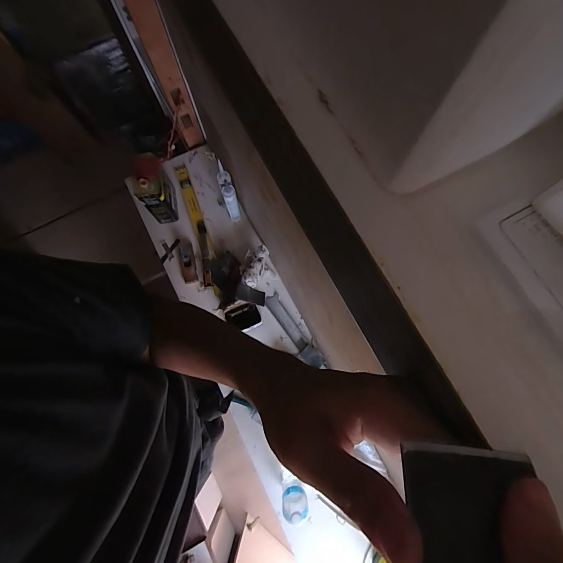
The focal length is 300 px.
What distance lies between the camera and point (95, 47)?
4.750 ft

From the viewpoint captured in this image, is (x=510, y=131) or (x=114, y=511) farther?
(x=114, y=511)

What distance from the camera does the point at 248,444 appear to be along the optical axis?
3.486ft

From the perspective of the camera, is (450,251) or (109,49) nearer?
(450,251)

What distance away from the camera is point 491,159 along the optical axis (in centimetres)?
14.6

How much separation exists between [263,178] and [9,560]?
648 mm

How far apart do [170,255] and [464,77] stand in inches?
49.09

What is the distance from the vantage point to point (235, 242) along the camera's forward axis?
1199 millimetres

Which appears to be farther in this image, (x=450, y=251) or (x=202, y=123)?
(x=202, y=123)

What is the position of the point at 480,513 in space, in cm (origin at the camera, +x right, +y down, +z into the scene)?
(7.1, 8.3, 10.8)

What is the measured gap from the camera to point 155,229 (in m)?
1.20

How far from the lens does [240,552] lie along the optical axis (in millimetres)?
1364

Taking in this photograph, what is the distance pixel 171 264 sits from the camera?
121.4cm

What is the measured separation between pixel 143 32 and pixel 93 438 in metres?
1.09

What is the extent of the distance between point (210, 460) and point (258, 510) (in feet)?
3.91

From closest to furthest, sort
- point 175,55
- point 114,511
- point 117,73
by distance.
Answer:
point 114,511, point 175,55, point 117,73

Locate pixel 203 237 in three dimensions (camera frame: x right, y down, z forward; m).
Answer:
(-0.318, -0.182, 1.238)

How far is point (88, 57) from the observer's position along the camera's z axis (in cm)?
150.4

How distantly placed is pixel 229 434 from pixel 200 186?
4.444ft

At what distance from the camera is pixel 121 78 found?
1605 millimetres

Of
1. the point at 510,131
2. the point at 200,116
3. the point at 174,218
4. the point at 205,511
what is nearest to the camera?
the point at 510,131

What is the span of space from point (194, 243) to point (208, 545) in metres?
1.25

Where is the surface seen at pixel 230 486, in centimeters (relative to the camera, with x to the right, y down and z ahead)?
(-27.6, 111.2, 163.6)
